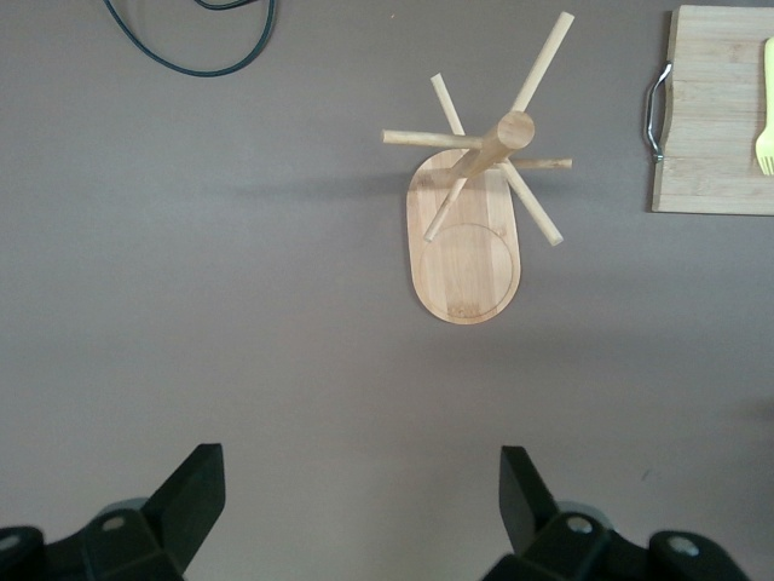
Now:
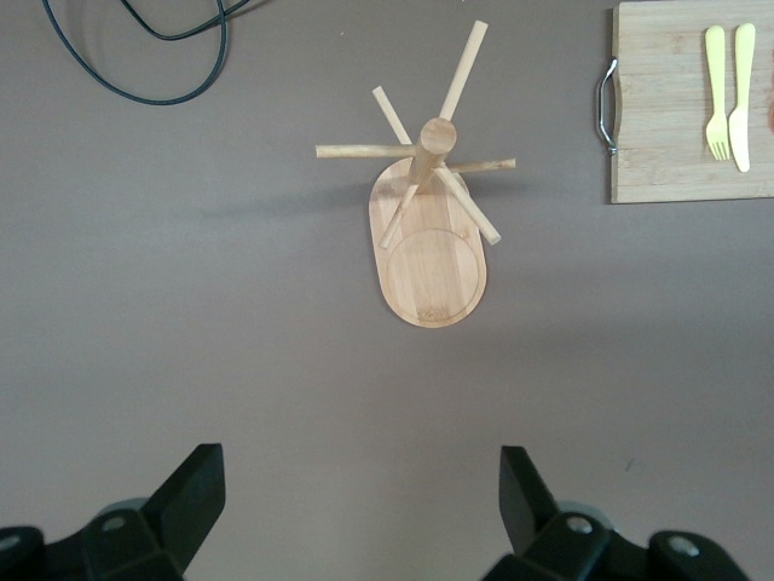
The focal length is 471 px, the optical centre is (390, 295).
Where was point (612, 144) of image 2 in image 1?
[658, 151]
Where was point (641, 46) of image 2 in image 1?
[698, 52]
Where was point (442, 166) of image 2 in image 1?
[506, 161]
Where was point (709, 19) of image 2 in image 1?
[769, 30]
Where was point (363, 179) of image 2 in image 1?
[402, 168]
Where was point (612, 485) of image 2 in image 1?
[626, 494]
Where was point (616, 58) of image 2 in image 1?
[670, 63]
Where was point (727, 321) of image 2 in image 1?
[757, 338]
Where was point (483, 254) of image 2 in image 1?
[518, 254]
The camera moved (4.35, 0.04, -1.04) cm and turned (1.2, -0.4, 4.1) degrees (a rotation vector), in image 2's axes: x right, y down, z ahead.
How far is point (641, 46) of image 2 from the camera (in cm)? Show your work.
Same point in image 1: (698, 52)
Lens distortion: small
Corrected for the turn = (698, 52) rotated by (-1.2, 0.4, -4.1) degrees = (682, 42)
Shift in x = 682 - 641 = 41 px
Pixels from centre = 682 - 390 = 292 px
Depth = (focal length * move right - pixels from centre * move ahead) / shift = (471 * 4.35 - 292 * (-1.04)) / 41 = (2048.85 - (-303.68)) / 41 = 2352.53 / 41 = 57.4 cm
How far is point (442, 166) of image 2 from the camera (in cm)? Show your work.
Same point in image 1: (506, 161)
Lens distortion: small
Corrected for the turn = (506, 161) rotated by (-1.2, 0.4, -4.1) degrees = (499, 163)
Shift in x = 499 - 442 = 57 px
Pixels from centre = 499 - 390 = 109 px
Depth = (focal length * move right - pixels from centre * move ahead) / shift = (471 * 4.35 - 109 * (-1.04)) / 57 = (2048.85 - (-113.36)) / 57 = 2162.21 / 57 = 37.9 cm
